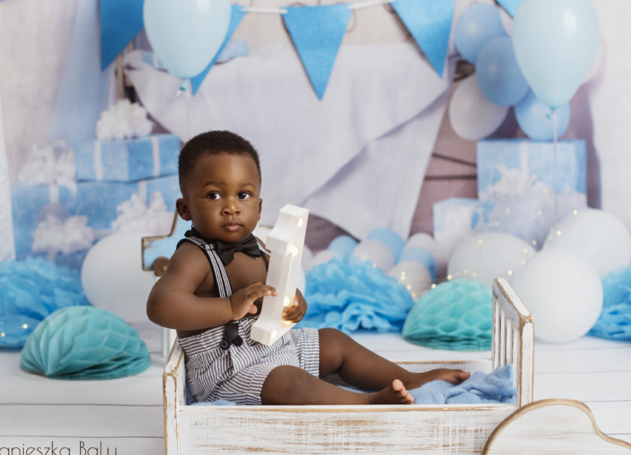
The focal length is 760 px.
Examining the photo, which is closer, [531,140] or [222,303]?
[222,303]

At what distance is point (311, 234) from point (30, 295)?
101cm

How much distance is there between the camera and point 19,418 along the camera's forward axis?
1678 millimetres

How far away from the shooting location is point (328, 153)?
2.84 metres

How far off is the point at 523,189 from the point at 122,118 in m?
1.50

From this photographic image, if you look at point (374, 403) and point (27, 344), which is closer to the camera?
point (374, 403)

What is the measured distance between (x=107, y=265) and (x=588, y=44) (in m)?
1.66

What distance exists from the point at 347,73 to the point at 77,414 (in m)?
1.61

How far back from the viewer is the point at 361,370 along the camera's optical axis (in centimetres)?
160

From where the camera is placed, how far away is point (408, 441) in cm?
133

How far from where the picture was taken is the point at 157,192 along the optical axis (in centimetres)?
283

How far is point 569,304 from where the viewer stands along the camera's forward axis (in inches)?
86.2

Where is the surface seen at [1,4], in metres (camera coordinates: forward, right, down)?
(2.73, -1.12, -0.80)

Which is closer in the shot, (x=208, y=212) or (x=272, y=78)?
(x=208, y=212)

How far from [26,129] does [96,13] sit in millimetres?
493

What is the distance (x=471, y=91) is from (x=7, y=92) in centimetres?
169

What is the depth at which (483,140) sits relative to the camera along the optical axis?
9.19ft

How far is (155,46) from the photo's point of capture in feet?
7.81

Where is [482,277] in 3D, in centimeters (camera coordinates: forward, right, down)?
(258, 57, 17)

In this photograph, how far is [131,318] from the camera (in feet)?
8.07

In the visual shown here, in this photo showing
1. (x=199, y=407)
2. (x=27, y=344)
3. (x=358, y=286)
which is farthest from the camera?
(x=358, y=286)

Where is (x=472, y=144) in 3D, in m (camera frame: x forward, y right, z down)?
(2.81, 0.58, -0.31)

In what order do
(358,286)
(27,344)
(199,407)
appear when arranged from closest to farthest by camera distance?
1. (199,407)
2. (27,344)
3. (358,286)
